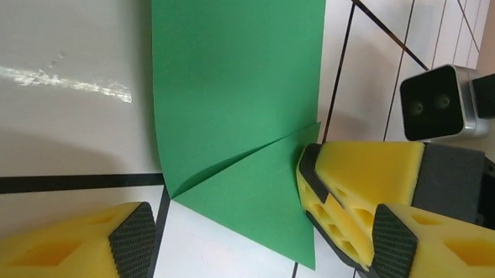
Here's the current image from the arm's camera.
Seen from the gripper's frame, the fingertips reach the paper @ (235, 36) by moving 1.0cm left, 3.8cm up and 4.8cm forward.
